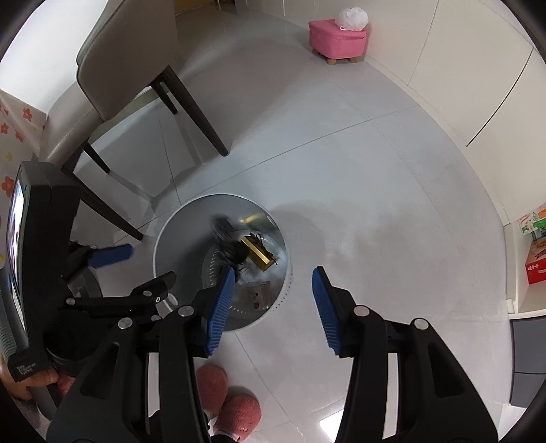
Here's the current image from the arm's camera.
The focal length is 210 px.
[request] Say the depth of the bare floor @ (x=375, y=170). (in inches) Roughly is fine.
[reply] Approx. 26 in
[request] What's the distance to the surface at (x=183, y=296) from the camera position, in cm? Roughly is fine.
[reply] Approx. 35 cm
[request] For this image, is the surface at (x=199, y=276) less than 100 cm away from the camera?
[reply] Yes
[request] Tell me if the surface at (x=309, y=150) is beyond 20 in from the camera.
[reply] Yes
